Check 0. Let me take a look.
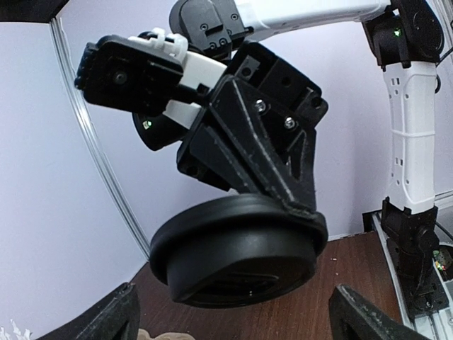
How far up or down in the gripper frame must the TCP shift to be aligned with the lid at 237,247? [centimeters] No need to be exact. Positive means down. -3
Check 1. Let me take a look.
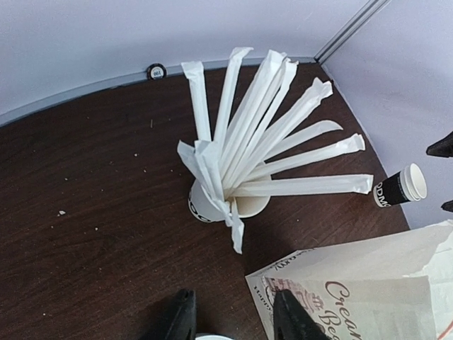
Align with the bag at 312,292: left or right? right
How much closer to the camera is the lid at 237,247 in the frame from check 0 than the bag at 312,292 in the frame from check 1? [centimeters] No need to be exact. 14
